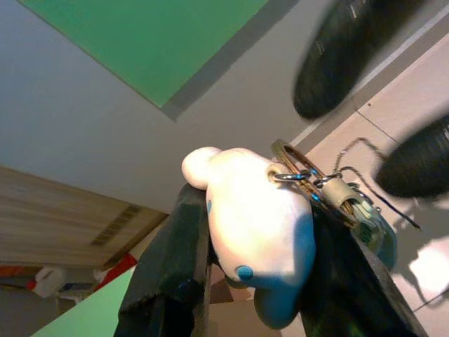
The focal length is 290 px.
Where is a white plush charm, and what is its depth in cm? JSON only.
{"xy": [261, 220], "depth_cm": 6.4}
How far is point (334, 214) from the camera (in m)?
0.074
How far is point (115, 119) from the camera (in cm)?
60.1
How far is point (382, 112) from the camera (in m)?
0.933
